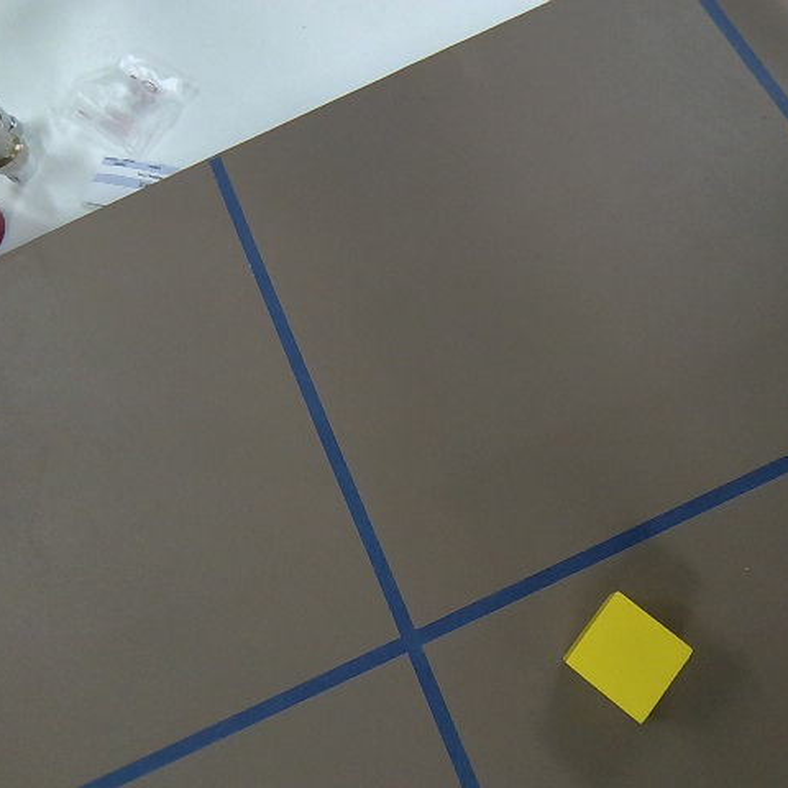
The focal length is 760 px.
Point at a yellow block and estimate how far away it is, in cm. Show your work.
Location: (629, 657)
Edge pixels: (601, 691), (655, 621)
Size in pixels = sqrt((655 - 601)**2 + (691 - 621)**2) = 88 px
Physical size ~ 4.9 cm
Depth = focal length * physical size / size in pixels = 760 * 4.9 / 88 = 42.3 cm
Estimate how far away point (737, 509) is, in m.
0.482
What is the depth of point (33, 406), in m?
0.563
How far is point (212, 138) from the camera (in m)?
0.735
